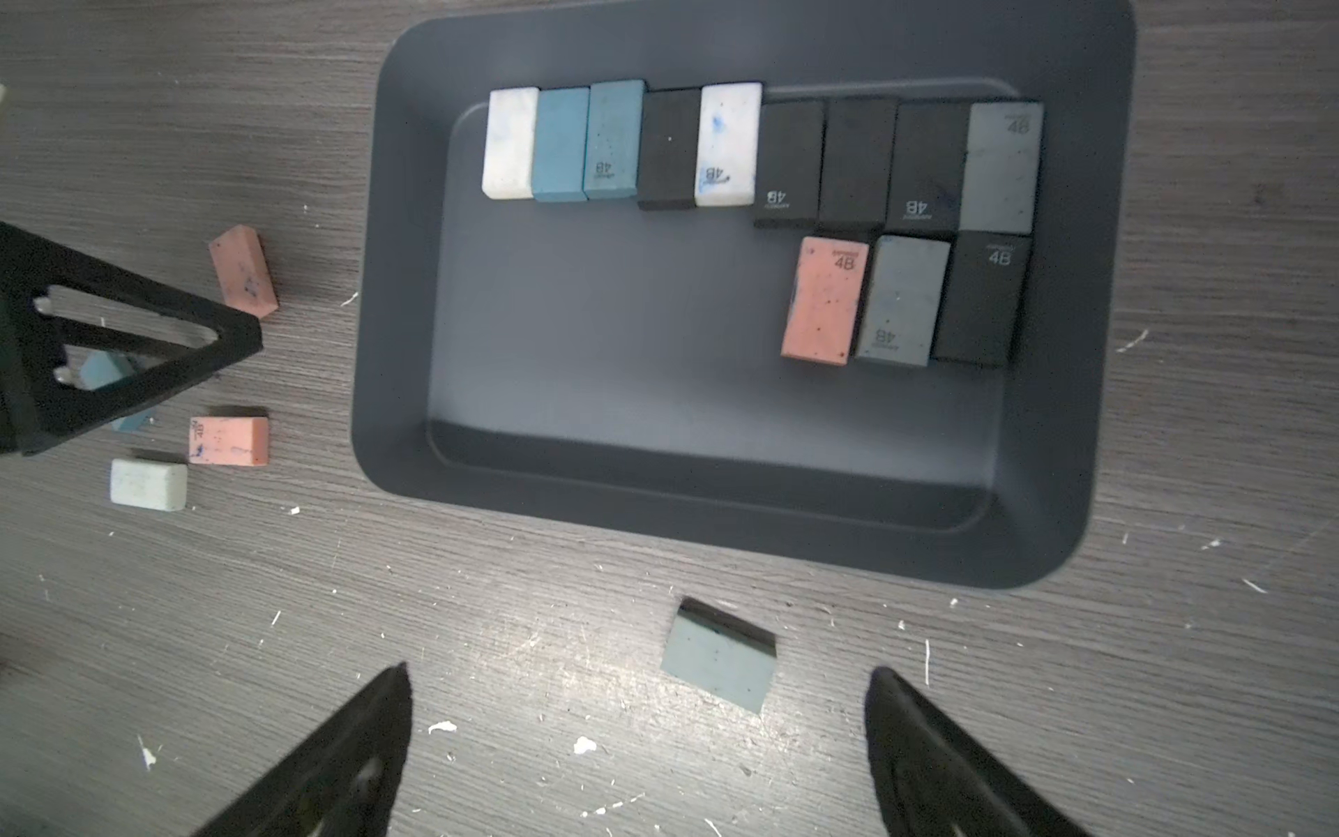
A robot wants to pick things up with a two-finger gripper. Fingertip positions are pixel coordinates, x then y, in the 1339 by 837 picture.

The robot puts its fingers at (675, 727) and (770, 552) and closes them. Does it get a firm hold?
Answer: No

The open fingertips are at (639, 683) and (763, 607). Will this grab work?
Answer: No

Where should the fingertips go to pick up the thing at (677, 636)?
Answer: [[702, 709], [734, 602]]

